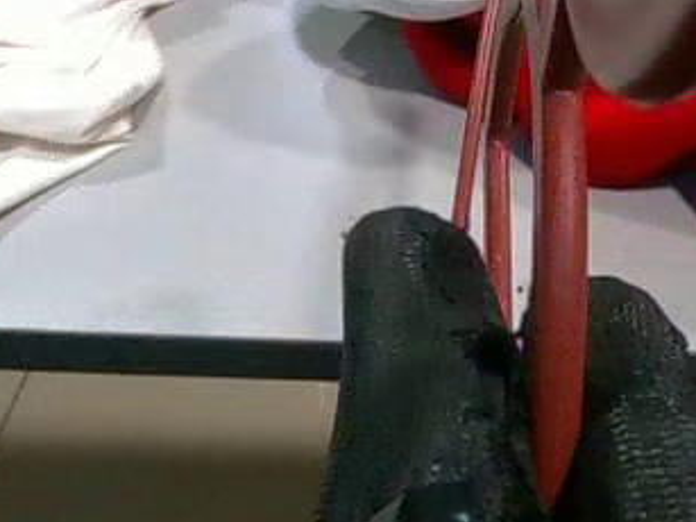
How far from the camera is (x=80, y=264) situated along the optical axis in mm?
285

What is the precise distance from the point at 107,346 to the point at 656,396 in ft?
0.70

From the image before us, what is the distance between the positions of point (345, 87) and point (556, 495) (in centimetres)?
33.3

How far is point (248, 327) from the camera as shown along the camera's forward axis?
0.26 metres

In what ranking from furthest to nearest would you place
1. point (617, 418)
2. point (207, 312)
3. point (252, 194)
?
point (252, 194), point (207, 312), point (617, 418)

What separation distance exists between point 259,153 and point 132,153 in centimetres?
4.5

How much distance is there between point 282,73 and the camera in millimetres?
394

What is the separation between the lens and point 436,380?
0.07m

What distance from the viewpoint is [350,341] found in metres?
0.07

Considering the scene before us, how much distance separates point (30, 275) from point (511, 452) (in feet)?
0.79

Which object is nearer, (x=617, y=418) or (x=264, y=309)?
(x=617, y=418)

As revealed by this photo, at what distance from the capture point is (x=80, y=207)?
1.014 ft

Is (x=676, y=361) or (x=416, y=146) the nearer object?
(x=676, y=361)

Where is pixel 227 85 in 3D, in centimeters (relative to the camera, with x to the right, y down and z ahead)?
(-4.9, -7.3, 38.3)

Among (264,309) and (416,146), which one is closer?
(264,309)

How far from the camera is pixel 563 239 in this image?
71 millimetres

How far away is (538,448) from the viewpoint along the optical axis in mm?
66

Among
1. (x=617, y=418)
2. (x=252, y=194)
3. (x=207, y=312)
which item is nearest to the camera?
(x=617, y=418)

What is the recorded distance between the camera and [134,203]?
12.31 inches

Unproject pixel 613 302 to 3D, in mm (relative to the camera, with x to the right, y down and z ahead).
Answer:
(23, 4, 77)

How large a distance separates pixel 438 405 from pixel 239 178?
270 millimetres

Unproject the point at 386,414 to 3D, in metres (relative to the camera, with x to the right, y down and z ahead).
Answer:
(0.003, 0.011, 0.064)
